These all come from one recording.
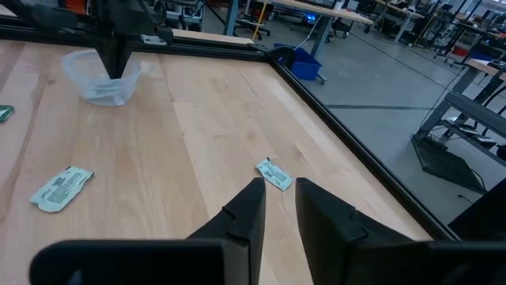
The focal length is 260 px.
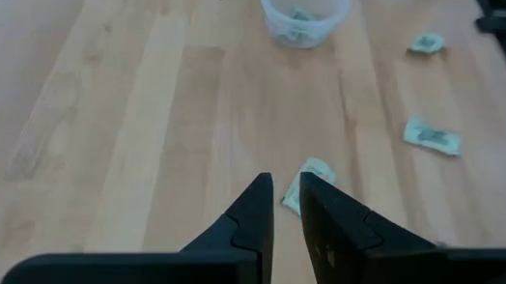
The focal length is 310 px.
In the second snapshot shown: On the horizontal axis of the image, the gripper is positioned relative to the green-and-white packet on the left.
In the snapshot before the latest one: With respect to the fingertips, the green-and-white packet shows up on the left side of the frame.
